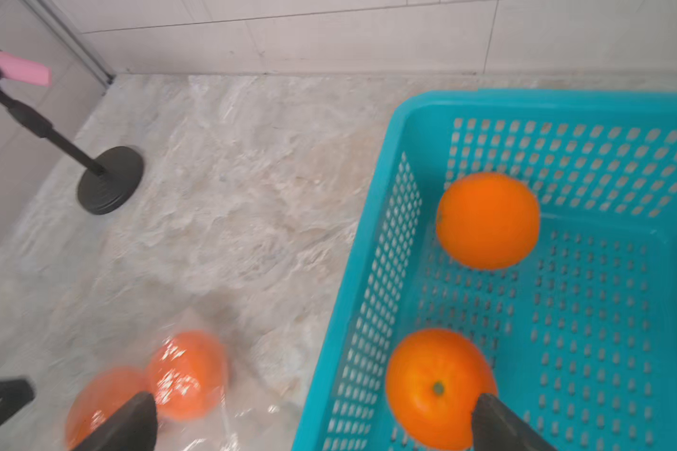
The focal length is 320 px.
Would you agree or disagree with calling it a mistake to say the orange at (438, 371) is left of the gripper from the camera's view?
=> agree
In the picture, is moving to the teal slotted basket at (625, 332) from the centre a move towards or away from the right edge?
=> towards
